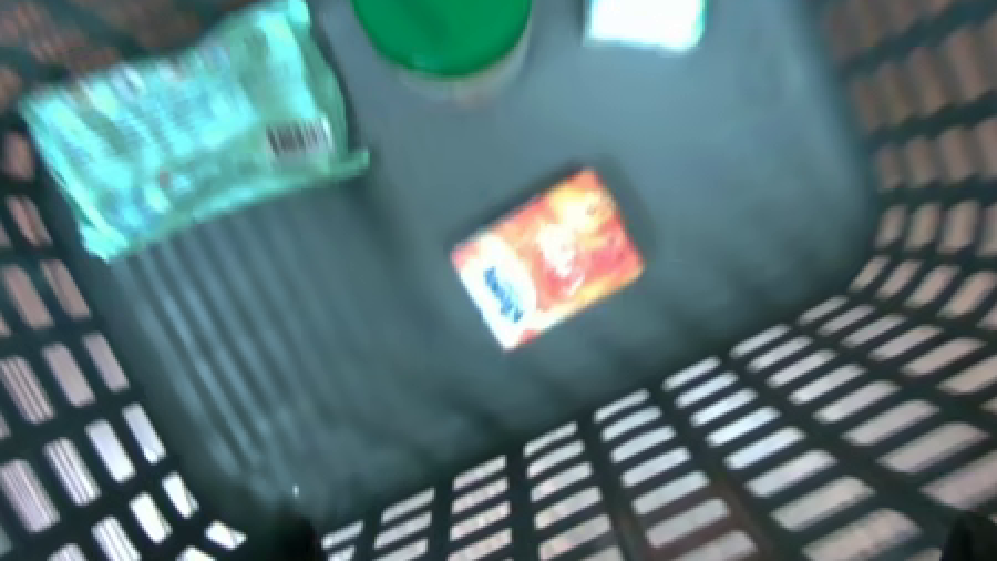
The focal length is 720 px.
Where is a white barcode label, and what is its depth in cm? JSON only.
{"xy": [297, 138], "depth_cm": 31.0}
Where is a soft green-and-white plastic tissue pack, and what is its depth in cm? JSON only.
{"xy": [198, 129], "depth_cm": 30.3}
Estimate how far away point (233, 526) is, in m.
0.335
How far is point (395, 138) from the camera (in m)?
0.337
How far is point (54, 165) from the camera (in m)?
0.291
